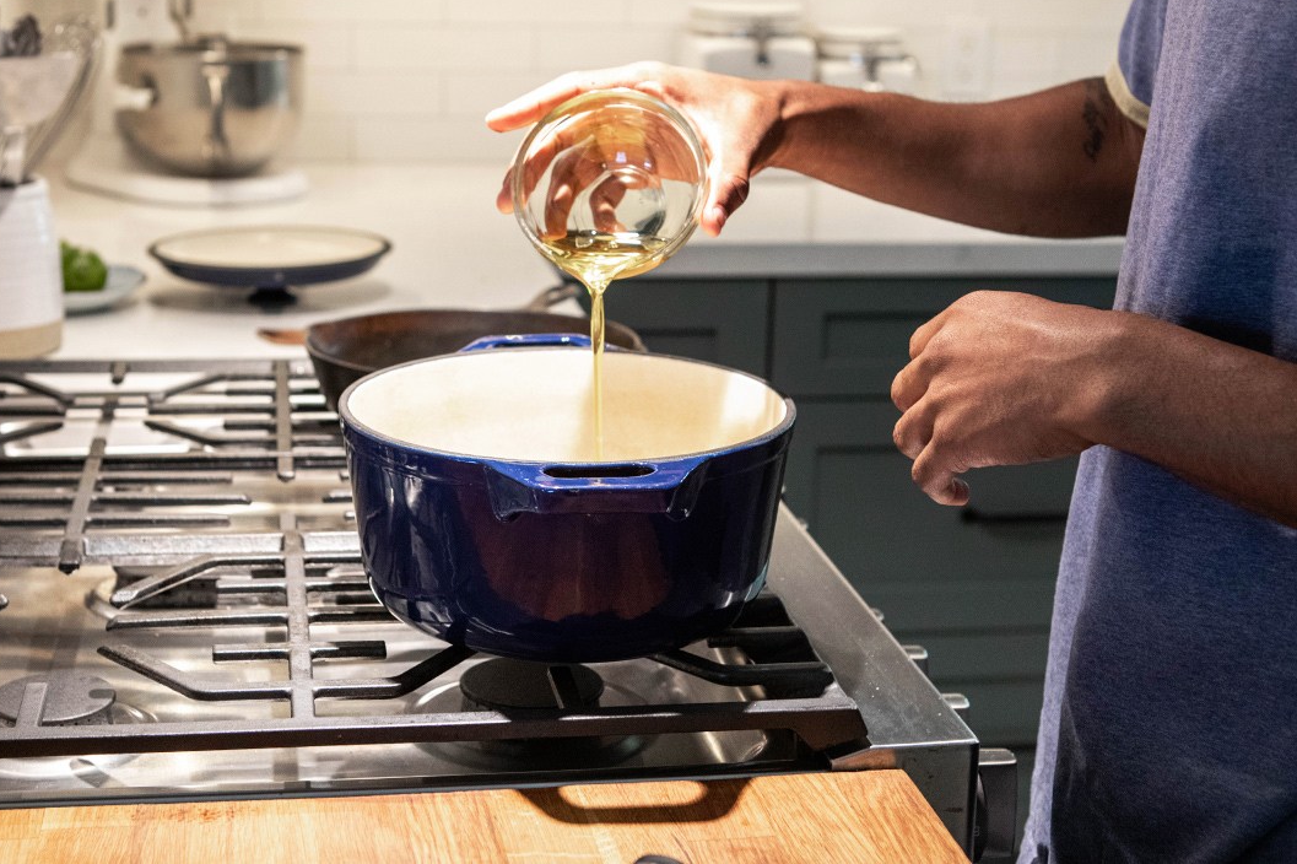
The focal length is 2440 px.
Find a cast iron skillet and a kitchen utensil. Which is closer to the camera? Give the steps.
Cast iron skillet: at (426, 336), depth: about 189.6 cm
Kitchen utensil: at (556, 511), depth: about 135.4 cm
Comparison: 135.4 < 189.6
Closer to the camera: kitchen utensil
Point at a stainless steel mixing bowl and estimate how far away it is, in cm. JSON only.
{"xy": [209, 104], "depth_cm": 276.2}
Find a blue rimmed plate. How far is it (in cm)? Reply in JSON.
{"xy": [271, 258], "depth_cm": 238.4}
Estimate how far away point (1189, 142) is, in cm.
150.3
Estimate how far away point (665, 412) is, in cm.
157.8
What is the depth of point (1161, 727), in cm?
153.6
